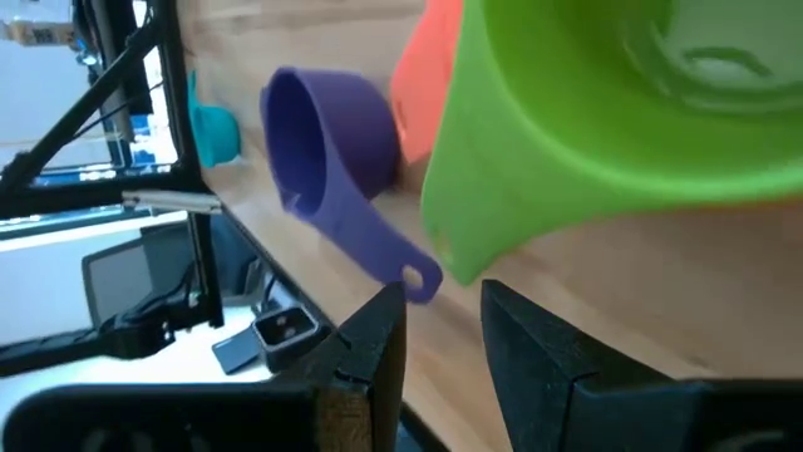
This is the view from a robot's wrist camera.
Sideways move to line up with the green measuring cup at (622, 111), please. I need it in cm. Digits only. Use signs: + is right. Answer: 3.6
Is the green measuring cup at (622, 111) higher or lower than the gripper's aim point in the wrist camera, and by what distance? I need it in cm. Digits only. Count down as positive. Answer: -4.8
